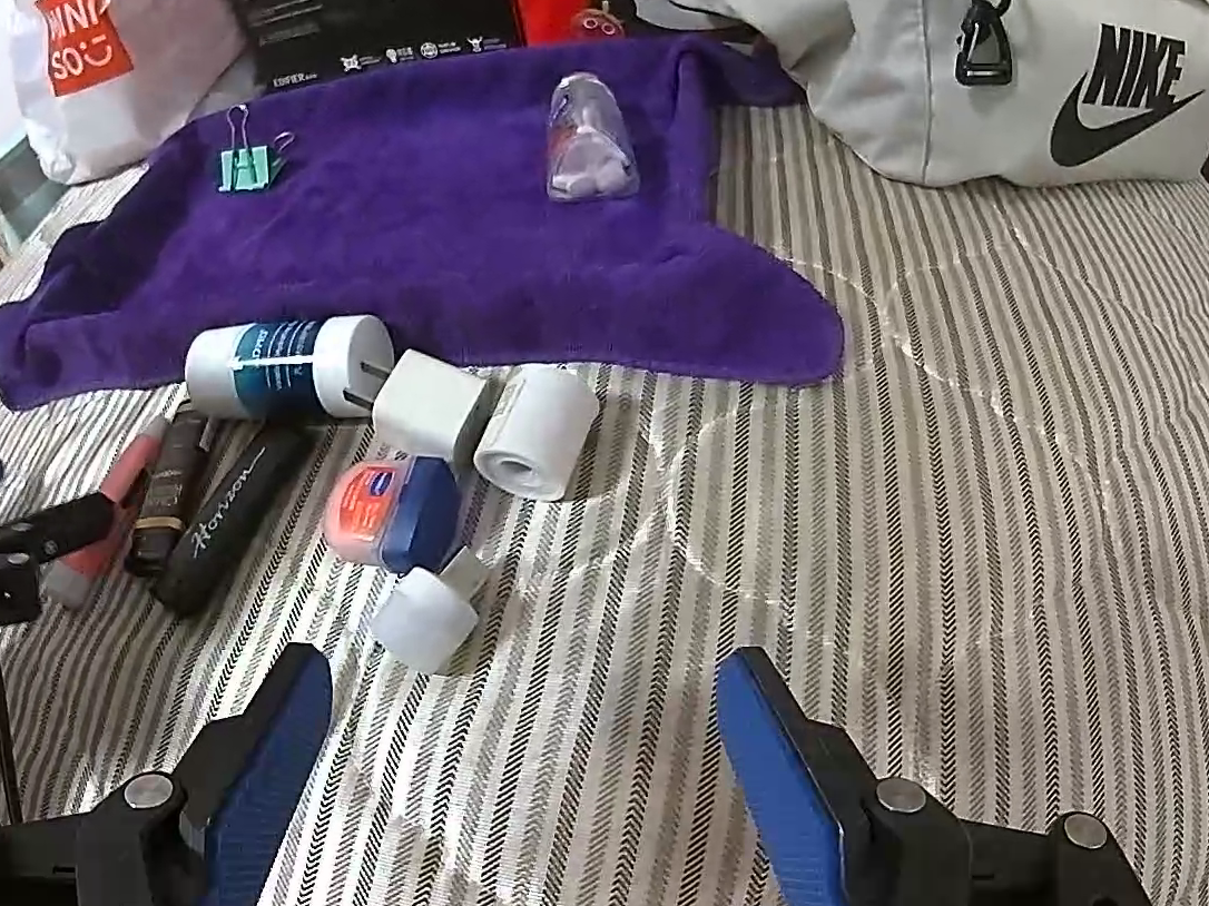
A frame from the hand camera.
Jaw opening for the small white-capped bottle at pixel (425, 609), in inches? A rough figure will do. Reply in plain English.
The small white-capped bottle at pixel (425, 609) is approximately 1 in in width.

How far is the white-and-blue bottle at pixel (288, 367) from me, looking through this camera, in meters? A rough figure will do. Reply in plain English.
In this image, the depth of the white-and-blue bottle at pixel (288, 367) is roughly 0.22 m.

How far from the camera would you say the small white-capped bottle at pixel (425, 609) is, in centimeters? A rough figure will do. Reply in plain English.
The small white-capped bottle at pixel (425, 609) is at a depth of 17 cm.

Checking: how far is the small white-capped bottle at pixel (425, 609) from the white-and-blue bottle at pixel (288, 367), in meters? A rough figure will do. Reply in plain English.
The distance of the small white-capped bottle at pixel (425, 609) from the white-and-blue bottle at pixel (288, 367) is about 0.10 m.

